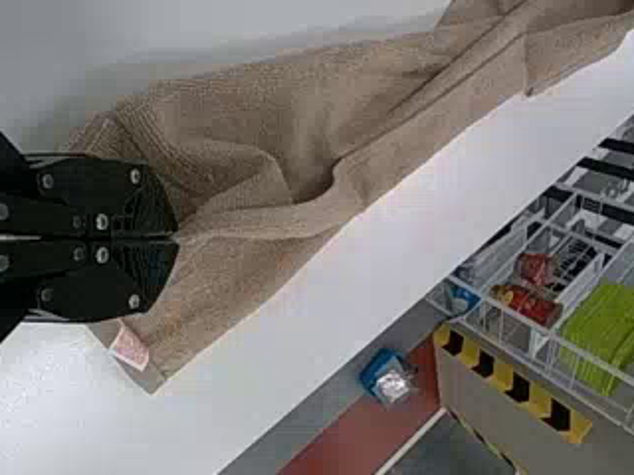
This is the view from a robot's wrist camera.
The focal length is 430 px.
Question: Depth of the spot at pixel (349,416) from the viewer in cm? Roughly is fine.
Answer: 212

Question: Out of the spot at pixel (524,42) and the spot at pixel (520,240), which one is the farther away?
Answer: spot at pixel (520,240)

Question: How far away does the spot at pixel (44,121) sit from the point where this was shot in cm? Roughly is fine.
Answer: 20

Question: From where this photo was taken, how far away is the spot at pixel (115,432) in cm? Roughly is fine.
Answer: 29

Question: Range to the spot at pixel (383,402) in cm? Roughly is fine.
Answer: 204

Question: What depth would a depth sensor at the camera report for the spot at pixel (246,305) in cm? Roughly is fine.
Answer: 31

